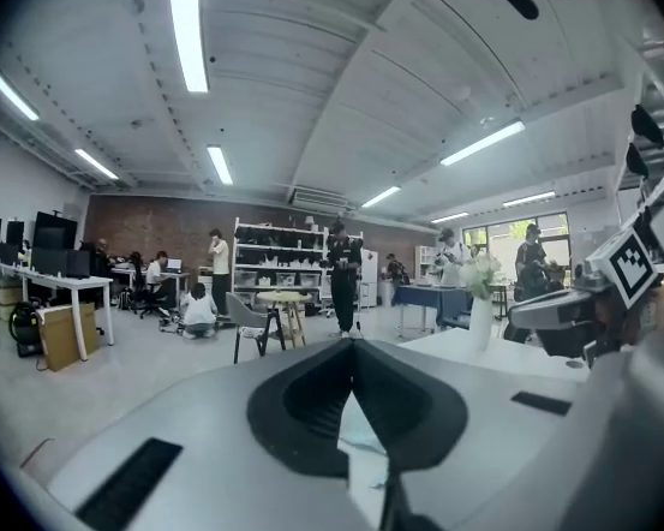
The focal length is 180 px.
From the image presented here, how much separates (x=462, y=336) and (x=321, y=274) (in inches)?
144.65

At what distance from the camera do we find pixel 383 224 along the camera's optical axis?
5.042 metres

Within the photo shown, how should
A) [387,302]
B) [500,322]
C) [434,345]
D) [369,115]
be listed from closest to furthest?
[434,345], [369,115], [500,322], [387,302]

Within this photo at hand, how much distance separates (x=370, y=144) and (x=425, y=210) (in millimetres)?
3212

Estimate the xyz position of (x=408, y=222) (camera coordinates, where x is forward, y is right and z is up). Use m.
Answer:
(5.080, 2.319, 1.282)

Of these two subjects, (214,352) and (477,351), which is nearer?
(477,351)

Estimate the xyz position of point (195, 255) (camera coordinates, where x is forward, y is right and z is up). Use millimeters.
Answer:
(3715, -3168, 188)

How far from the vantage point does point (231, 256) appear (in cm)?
400.1

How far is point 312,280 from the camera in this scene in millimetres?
4142

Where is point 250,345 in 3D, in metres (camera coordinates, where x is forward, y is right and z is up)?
(2.183, -1.057, -1.034)

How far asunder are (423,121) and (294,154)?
2.013 metres

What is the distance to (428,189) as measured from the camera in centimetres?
350.5

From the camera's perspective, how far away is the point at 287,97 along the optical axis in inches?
60.61

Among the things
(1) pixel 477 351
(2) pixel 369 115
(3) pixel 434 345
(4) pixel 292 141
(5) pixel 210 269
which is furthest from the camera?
(5) pixel 210 269

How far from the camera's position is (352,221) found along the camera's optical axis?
4.873m

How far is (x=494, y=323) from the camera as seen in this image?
8.874ft

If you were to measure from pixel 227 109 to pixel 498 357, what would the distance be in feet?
10.180

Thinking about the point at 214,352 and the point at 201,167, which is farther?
the point at 201,167

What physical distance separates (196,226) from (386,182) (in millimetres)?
4449

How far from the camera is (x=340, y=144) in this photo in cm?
239.4

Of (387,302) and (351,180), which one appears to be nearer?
(351,180)

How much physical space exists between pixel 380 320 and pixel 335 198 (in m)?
2.987

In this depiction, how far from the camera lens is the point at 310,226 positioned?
4.288 m
